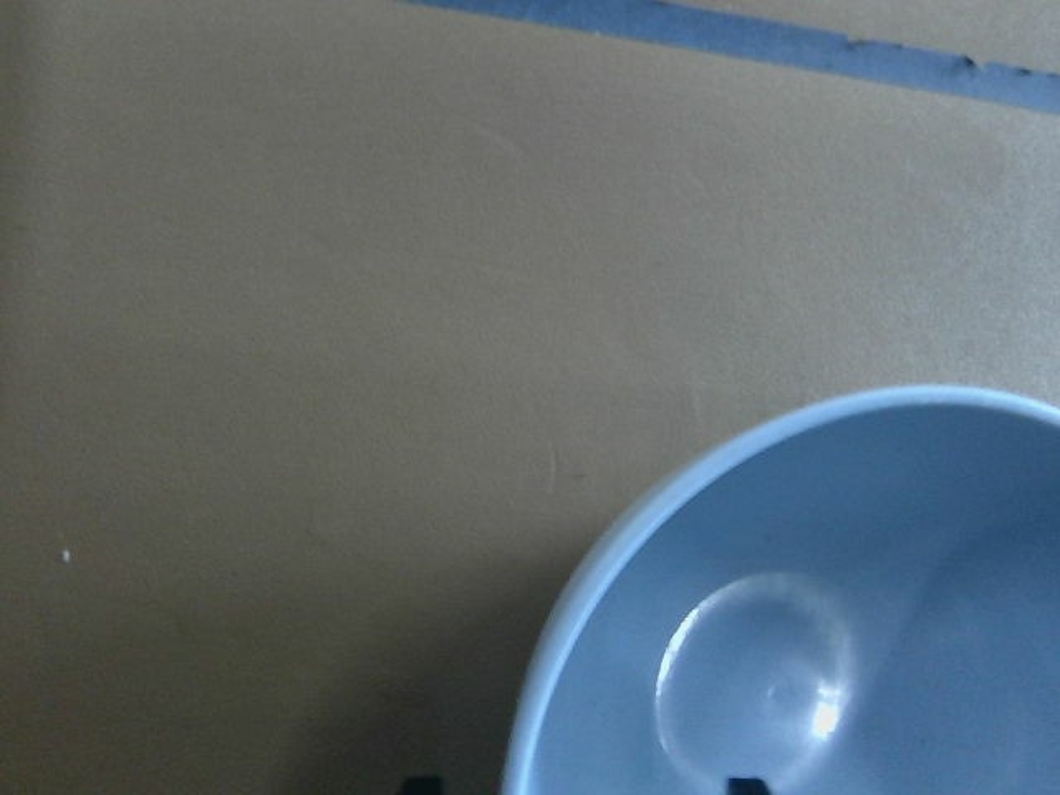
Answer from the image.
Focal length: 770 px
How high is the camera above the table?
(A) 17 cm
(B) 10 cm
A
